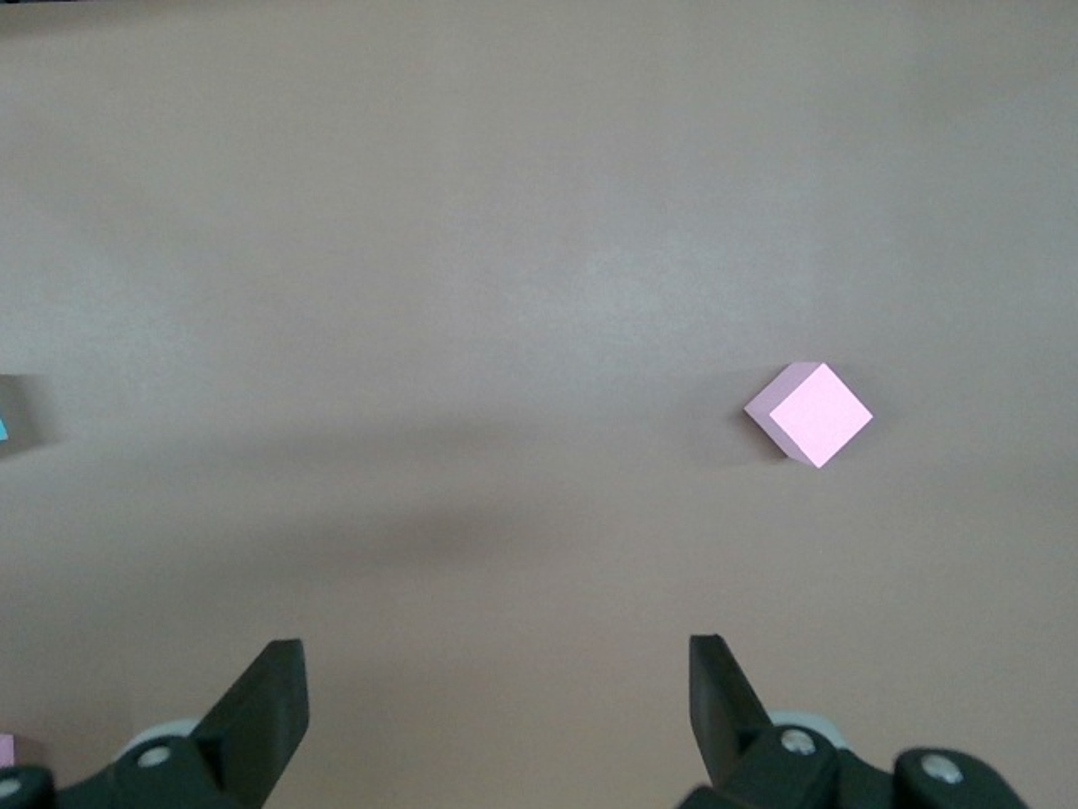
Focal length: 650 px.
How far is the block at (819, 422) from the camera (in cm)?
51.3
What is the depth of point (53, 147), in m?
0.552
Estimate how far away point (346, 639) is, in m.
0.585
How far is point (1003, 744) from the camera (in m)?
0.593
